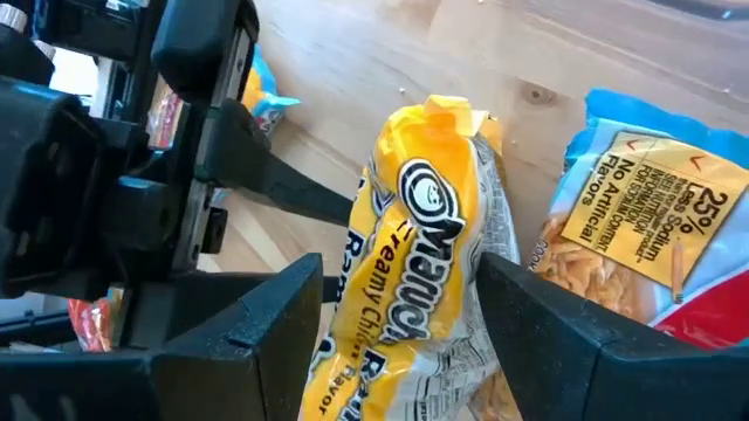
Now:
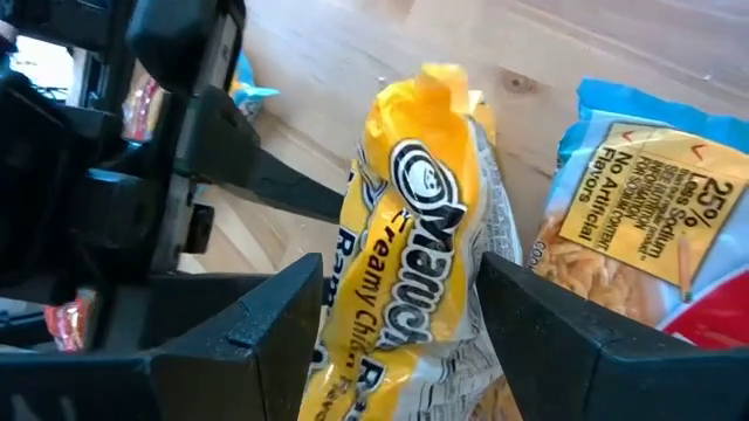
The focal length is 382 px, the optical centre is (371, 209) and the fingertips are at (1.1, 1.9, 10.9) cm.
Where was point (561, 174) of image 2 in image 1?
[566, 178]
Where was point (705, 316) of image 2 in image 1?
[693, 316]
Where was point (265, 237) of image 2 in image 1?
[281, 238]
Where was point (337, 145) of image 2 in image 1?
[356, 153]
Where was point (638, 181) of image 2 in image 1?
[638, 188]
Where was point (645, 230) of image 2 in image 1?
[642, 234]
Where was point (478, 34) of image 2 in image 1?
[498, 48]
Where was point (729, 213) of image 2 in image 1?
[722, 222]
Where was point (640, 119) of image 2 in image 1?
[643, 129]
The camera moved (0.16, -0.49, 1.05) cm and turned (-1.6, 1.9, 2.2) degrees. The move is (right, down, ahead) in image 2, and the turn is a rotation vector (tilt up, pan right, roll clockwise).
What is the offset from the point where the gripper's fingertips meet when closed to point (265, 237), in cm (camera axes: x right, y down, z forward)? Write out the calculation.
In image 1: (281, 238)
Lens distortion: small
With the camera's turn undone = (281, 238) rotated by (1.6, -1.9, -2.2) degrees = (269, 231)
Disparity in y = 231 - 237 = -6 px, too small to triangulate
Estimated depth ≈ 26.2 cm
Right of the camera = (x - centre x) · depth / focal length = (265 - 371) · 26.2 / 382 = -7.3 cm
Down from the camera = (y - centre y) · depth / focal length = (237 - 209) · 26.2 / 382 = 1.9 cm
Offset = (right, down, depth) - fingertips = (-7.3, 1.9, 26.2) - (1.1, 1.9, 10.9) = (-8.4, 0.0, 15.3) cm
Is that point where the fingertips would close? no
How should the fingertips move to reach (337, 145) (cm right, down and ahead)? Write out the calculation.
In image 1: (356, 153)
Lens distortion: small
With the camera's turn undone = (356, 153) rotated by (1.6, -1.9, -2.2) degrees = (341, 143)
Disparity in x = 341 - 337 = 4 px, too small to triangulate
Estimated depth ≈ 22.2 cm
Right of the camera = (x - centre x) · depth / focal length = (337 - 371) · 22.2 / 382 = -2.0 cm
Down from the camera = (y - centre y) · depth / focal length = (145 - 209) · 22.2 / 382 = -3.7 cm
Offset = (right, down, depth) - fingertips = (-2.0, -3.7, 22.2) - (1.1, 1.9, 10.9) = (-3.1, -5.6, 11.3) cm
Is that point where the fingertips would close? no
